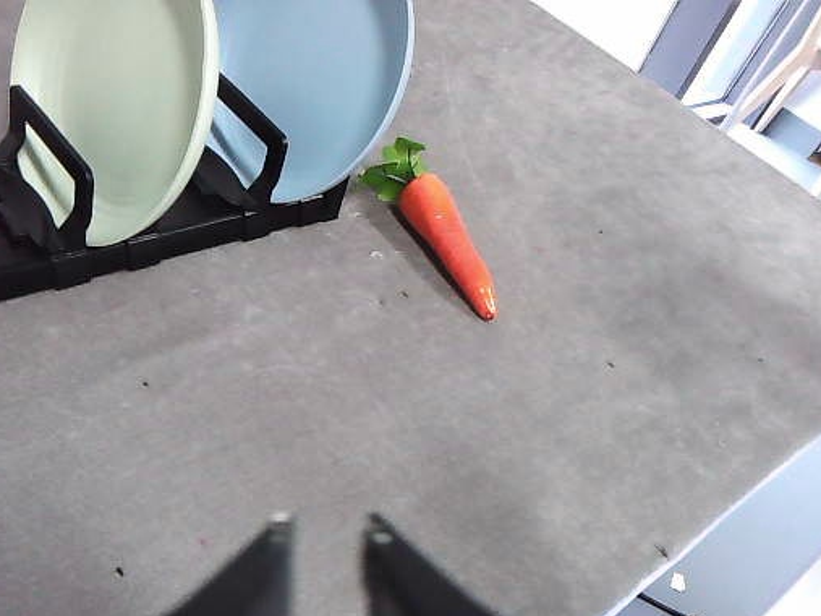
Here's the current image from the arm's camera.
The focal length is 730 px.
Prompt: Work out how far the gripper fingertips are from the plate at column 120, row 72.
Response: 16.9in

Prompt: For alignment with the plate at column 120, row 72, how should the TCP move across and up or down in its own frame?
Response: 5.2in to the left and 3.8in up

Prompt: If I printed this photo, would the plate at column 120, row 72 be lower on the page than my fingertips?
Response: no

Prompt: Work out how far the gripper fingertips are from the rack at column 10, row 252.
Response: 15.9in

